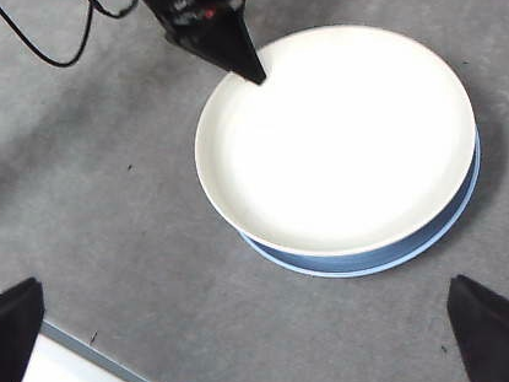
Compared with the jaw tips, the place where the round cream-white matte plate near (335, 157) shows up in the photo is higher.
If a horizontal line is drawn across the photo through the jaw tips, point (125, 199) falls above it.
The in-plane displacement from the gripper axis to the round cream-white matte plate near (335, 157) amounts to 70 mm to the right and 81 mm down.
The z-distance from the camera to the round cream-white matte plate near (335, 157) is 432 mm.
